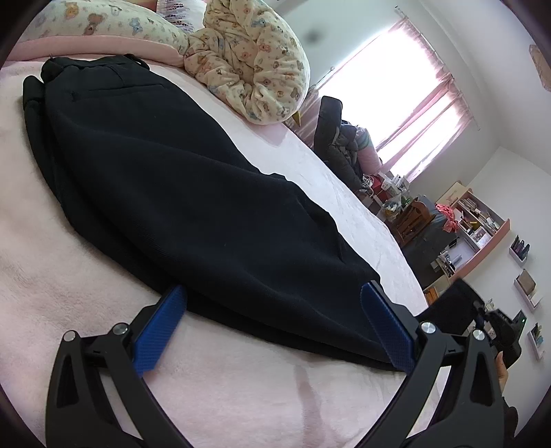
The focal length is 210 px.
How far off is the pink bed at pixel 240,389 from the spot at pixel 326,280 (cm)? 15.1 cm.
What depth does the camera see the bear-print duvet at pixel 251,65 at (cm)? 49.9 cm.
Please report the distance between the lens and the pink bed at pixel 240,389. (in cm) 9.2 cm.
